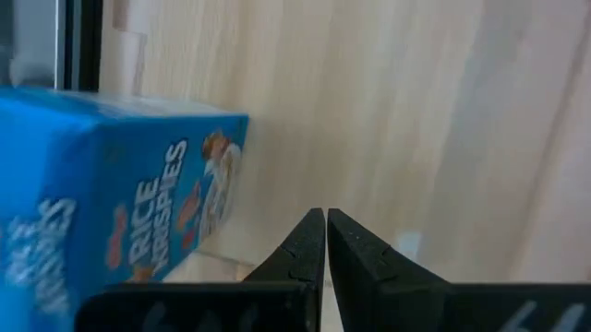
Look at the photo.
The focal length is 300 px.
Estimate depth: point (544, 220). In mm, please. Approximately 219 mm.
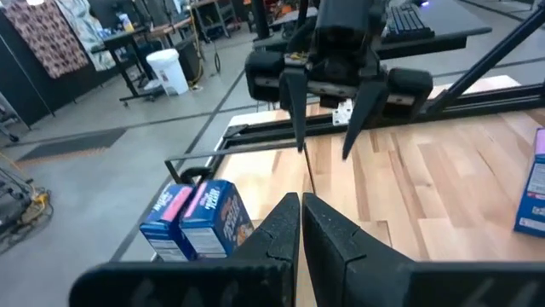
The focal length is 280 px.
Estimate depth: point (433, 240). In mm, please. Approximately 387 mm.
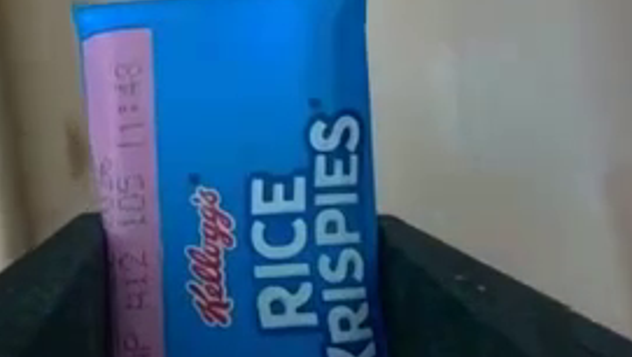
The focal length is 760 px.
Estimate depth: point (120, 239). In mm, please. Approximately 96 mm.
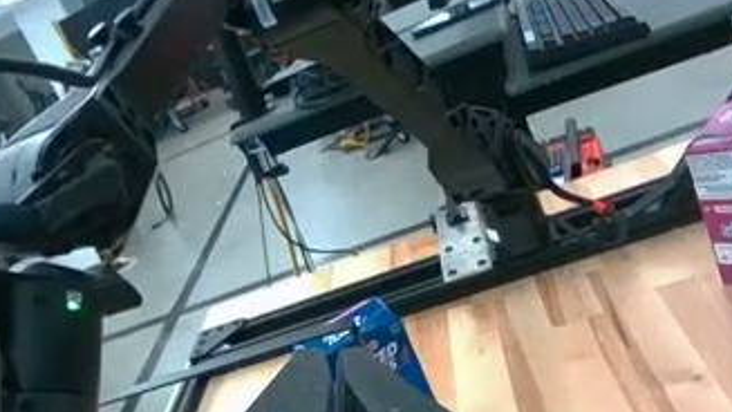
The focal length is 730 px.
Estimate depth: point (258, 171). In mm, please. Approximately 1284 mm.
